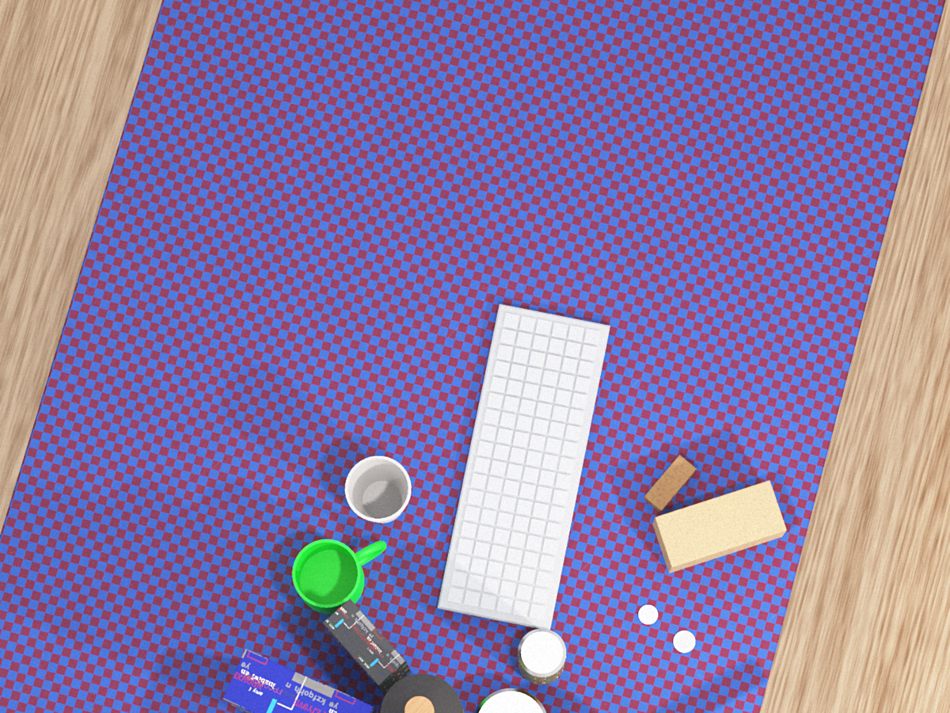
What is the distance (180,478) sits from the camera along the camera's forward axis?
364.1cm

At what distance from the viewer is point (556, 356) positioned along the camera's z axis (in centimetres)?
364.2

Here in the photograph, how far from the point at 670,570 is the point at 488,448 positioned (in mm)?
251

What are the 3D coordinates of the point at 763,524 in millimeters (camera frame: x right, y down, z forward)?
(324, 189, 3554)

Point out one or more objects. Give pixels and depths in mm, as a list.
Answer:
- can (541,656): 3467 mm
- cup (378,489): 3632 mm

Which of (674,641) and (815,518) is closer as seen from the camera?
(674,641)

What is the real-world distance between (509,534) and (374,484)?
0.166m

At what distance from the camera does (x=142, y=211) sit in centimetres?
369.5

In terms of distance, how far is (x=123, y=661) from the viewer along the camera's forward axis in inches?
142.00

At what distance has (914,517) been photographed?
4.369m

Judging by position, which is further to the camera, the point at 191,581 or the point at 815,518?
the point at 815,518

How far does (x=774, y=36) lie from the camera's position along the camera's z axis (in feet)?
12.203

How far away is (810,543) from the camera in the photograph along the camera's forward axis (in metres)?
4.365

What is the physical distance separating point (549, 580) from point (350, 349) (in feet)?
1.162

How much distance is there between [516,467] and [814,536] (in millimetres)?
865

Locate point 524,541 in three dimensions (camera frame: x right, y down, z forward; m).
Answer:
(0.056, 0.210, 3.606)

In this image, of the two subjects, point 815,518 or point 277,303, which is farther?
point 815,518

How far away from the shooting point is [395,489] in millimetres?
3631
